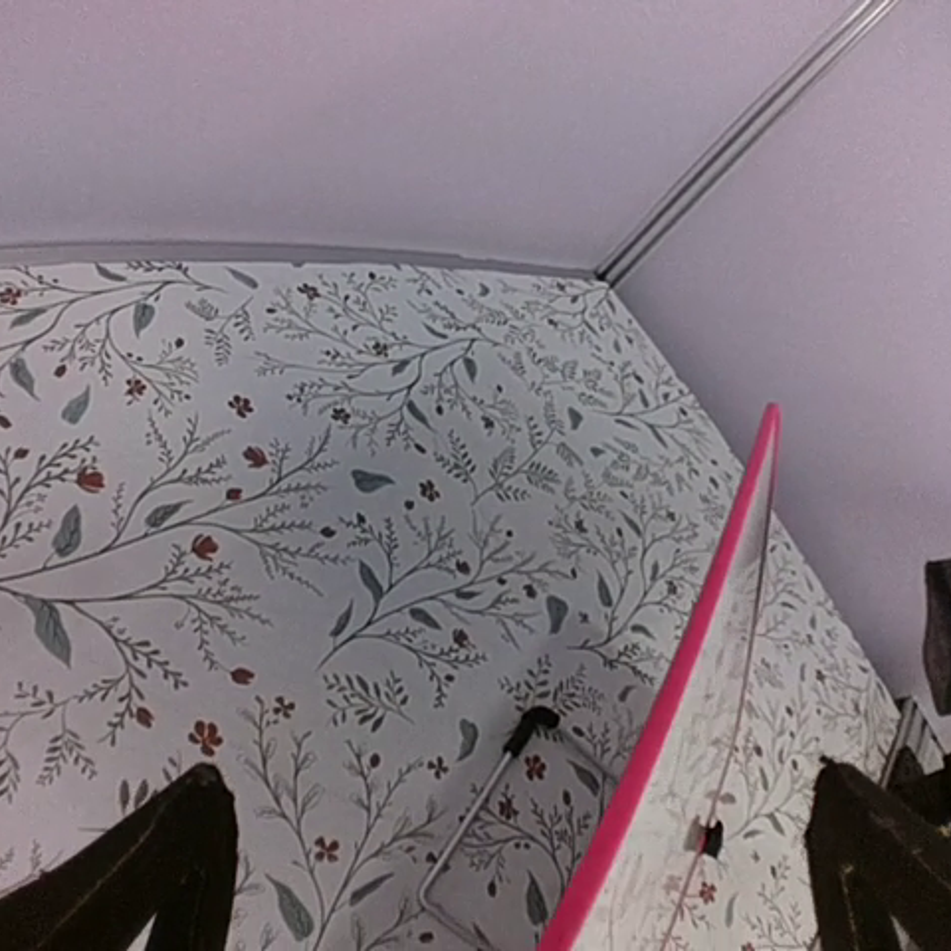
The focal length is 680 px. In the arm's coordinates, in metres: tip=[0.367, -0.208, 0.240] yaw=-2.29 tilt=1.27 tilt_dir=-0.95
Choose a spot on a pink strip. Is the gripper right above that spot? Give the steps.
Pink strip: pixel (579, 896)
Where the gripper would land: (201, 888)
Error right in the image ≈ 0.034 m
Error up in the image ≈ -0.009 m
Image right, in the arm's axes = (cos(yaw), sin(yaw)) = (cos(-2.29), sin(-2.29)) = (-0.659, -0.752)
Image up, in the arm's axes = (-sin(yaw), cos(yaw)) = (0.752, -0.659)
Move = error right × image right + error up × image up = 0.034 × (-0.659, -0.752) + (-0.009) × (0.752, -0.659) = (-0.029, -0.020) m
Target = tip + move = (0.367, -0.208) + (-0.029, -0.020) = (0.338, -0.228) m
Distance to move = √((-0.029)² + (-0.020)²) = 0.035 m
Lined up (within 0.02 m)? 0.035 ≥ 0.02, so no
